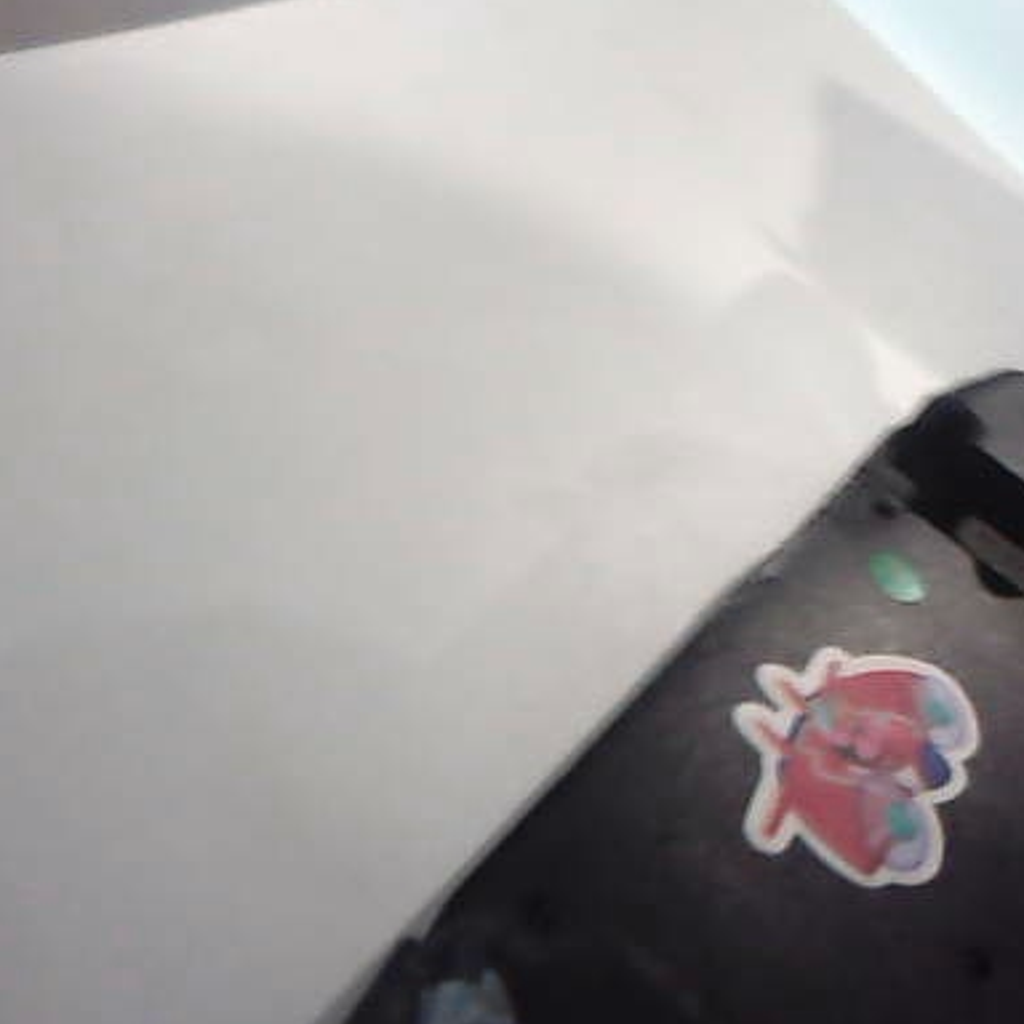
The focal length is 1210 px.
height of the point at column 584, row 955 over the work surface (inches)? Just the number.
1.1
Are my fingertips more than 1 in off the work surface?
yes
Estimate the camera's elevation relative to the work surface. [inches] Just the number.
5.9
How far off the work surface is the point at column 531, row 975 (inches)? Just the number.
1.1
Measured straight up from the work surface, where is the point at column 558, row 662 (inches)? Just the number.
0.0
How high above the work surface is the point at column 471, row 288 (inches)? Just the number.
0.0
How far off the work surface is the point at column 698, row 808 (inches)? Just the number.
1.1
